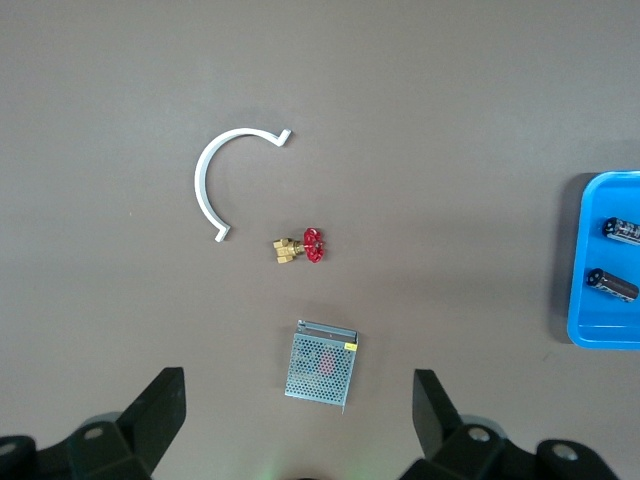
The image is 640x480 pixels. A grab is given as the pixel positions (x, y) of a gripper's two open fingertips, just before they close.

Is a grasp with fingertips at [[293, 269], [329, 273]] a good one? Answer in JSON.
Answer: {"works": false, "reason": "misses"}

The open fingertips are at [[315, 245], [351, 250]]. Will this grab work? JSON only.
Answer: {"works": false, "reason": "finger_hits_object"}

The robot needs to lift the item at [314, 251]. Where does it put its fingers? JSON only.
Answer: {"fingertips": [[300, 246], [327, 240]]}

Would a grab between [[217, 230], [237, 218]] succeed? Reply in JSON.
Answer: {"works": false, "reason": "off_balance"}

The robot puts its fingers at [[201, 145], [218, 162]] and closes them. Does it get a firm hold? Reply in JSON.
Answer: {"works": true}

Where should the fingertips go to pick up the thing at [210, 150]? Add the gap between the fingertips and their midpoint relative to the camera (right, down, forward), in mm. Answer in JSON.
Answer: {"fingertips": [[200, 150], [217, 161]], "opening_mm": 30, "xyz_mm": [-174, -134, 588]}

